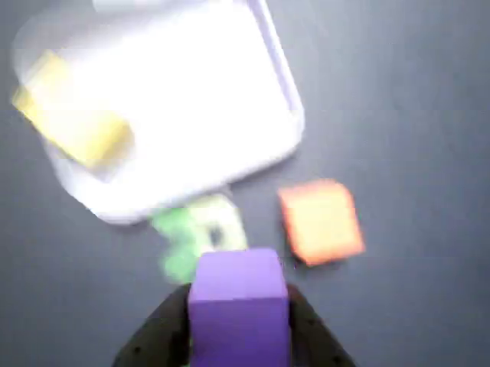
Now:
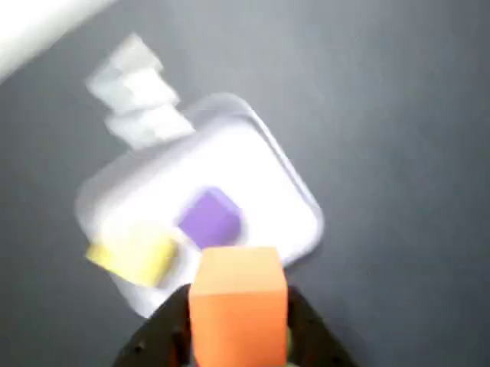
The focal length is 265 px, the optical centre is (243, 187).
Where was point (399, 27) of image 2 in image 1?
out of view
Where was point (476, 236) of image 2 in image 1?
[473, 173]
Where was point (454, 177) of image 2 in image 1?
[466, 104]
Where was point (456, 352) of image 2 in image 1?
[426, 293]
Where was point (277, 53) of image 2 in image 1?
out of view
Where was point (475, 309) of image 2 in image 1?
[455, 250]
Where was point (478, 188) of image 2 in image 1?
[487, 122]
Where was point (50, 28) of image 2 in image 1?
out of view
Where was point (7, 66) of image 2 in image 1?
out of view
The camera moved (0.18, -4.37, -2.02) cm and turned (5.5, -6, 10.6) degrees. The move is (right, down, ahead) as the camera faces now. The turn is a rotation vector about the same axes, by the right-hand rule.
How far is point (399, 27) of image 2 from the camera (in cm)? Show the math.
Same point in image 1: out of view, so can't triangulate
Depth: about 14.1 cm
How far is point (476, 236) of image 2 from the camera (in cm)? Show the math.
Same point in image 1: (473, 173)
Lens distortion: small
With the camera's turn undone = (473, 173) rotated by (-5.5, 6, -10.6) degrees = (519, 149)
Disparity in y = 149 - 236 = -87 px
Pixels from centre = 149 - 187 = -38 px
Depth = (focal length * move down - pixels from centre * move ahead) / disparity = (265 * (-4.37) - (-38) * (-2.02)) / (-87) = (-1158.05 - 76.76) / (-87) = -1234.81 / (-87) = 14.2 cm
